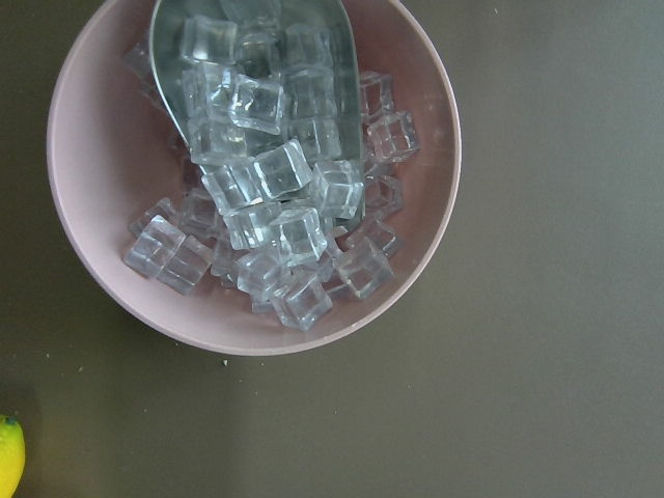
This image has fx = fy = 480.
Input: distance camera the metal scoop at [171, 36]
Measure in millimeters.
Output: 231 mm from the camera.
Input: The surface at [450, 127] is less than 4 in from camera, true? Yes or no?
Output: no
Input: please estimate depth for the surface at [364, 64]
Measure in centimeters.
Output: Maybe 28.1 cm.
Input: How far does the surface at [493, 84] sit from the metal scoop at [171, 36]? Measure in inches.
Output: approx 8.4 in
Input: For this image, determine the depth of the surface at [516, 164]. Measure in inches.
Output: The camera is 13.1 in from the surface at [516, 164].
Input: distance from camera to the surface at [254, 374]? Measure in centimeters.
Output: The surface at [254, 374] sits about 33.3 cm away.
